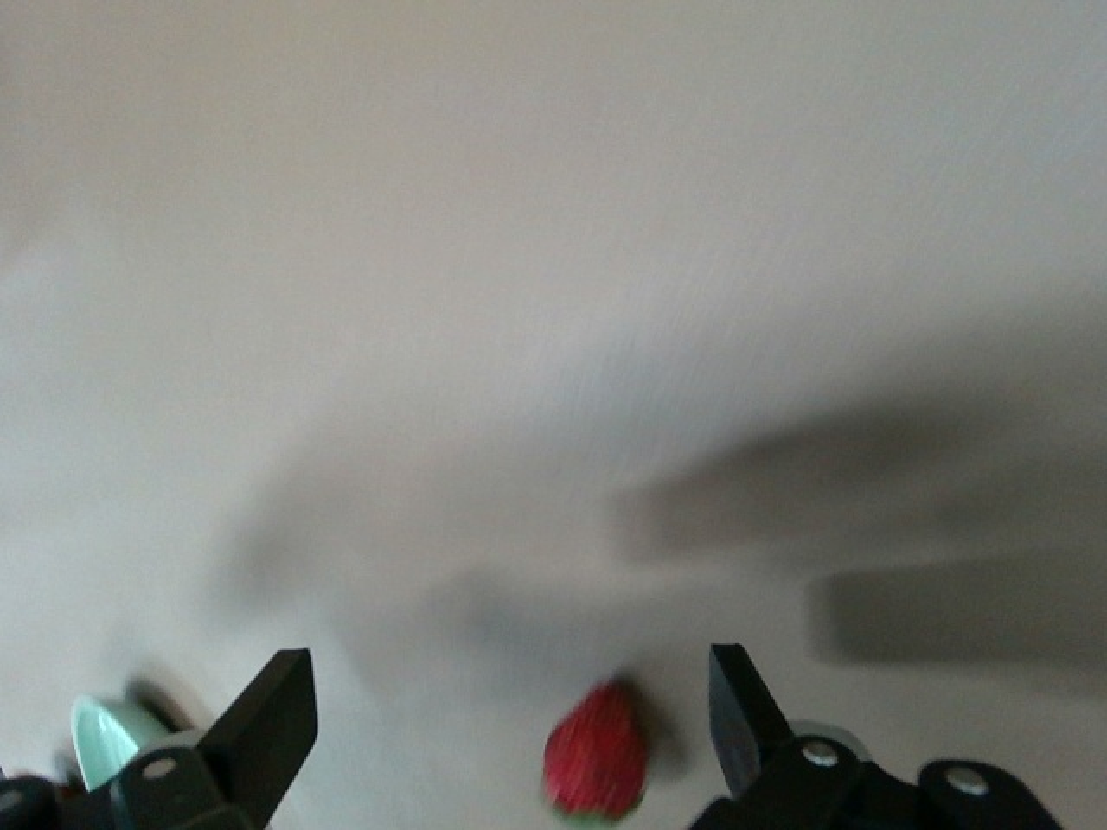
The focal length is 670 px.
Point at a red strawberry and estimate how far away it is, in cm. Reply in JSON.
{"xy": [597, 751], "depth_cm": 18.6}
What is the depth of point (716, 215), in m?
0.15
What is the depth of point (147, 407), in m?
0.33
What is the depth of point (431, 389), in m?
0.21
